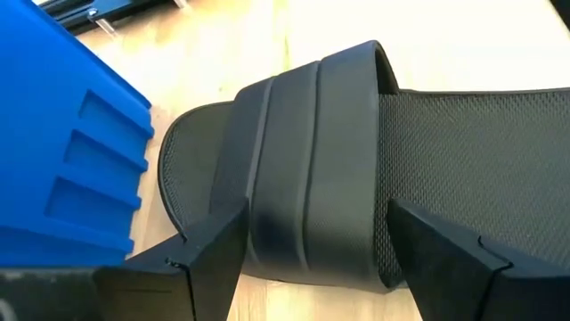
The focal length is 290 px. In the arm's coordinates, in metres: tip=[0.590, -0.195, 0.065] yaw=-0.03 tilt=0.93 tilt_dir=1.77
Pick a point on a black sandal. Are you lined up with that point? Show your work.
Black sandal: pixel (463, 160)
Spot straight below the gripper: (314, 214)
Gap right in the image ≈ 0.065 m
Gap up in the image ≈ 0.029 m
Image right, in the arm's axes = (cos(yaw), sin(yaw)) = (cos(-0.03), sin(-0.03)) = (1.000, -0.030)
Image up, in the arm's axes = (-sin(yaw), cos(yaw)) = (0.030, 1.000)
Move = gap right × image right + gap up × image up = 0.065 × (1.000, -0.030) + 0.029 × (0.030, 1.000) = (0.066, 0.027) m
Goal = tip + move = (0.590, -0.195) + (0.066, 0.027) = (0.656, -0.168) m
Length of the move = √(0.066² + 0.027²) = 0.071 m
Lined up (within 0.02 m)? 0.071 ≥ 0.02, so no
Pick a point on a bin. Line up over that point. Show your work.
Bin: pixel (61, 152)
Spot straight below the gripper: (314, 214)
Gap right in the image ≈ -0.145 m
Gap up in the image ≈ 0.051 m
Image right, in the arm's axes = (cos(yaw), sin(yaw)) = (cos(-0.03), sin(-0.03)) = (1.000, -0.030)
Image up, in the arm's axes = (-sin(yaw), cos(yaw)) = (0.030, 1.000)
Move = gap right × image right + gap up × image up = -0.145 × (1.000, -0.030) + 0.051 × (0.030, 1.000) = (-0.143, 0.055) m
Goal = tip + move = (0.590, -0.195) + (-0.143, 0.055) = (0.447, -0.140) m
Length of the move = √((-0.143)² + 0.055²) = 0.153 m
Lined up before the move (within 0.02 m)? 0.153 ≥ 0.02, so no
